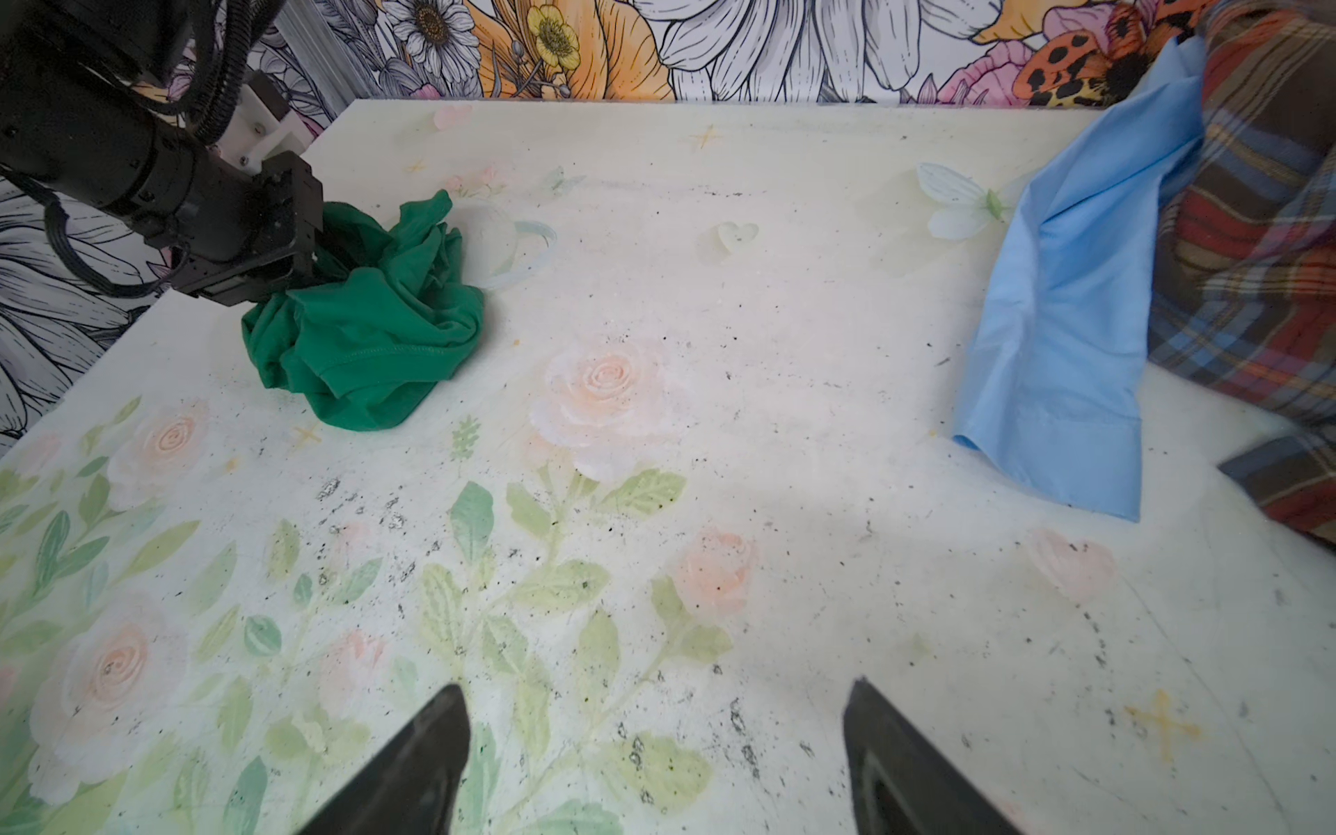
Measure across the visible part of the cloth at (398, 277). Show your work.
True size ≈ 18.7 cm
Edge pixels: (309, 401), (448, 210)
Apparent size = √((448 − 309)² + (401 − 210)²) = 236 px
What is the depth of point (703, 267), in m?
0.373
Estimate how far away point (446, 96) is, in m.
0.639
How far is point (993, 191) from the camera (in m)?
0.353
